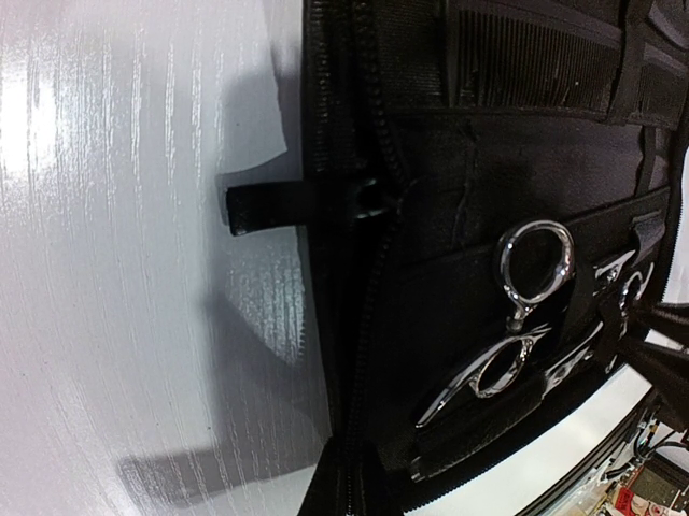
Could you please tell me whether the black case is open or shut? It is open.
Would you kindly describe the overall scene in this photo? A black zippered case holding grooming tools, including shiny metal scissors and dark combing tools, lies on a glossy pale surface with a faint grain. Shadows fall across the surface to the left, and part of a cluttered background shows at the lower right. Dark gripper-like parts reach in at the right and bottom edges.
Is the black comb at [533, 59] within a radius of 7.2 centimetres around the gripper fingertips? No
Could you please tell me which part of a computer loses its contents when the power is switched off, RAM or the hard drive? RAM
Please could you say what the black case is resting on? The black case is on a glossy, pale surface with a faint wood-like grain.
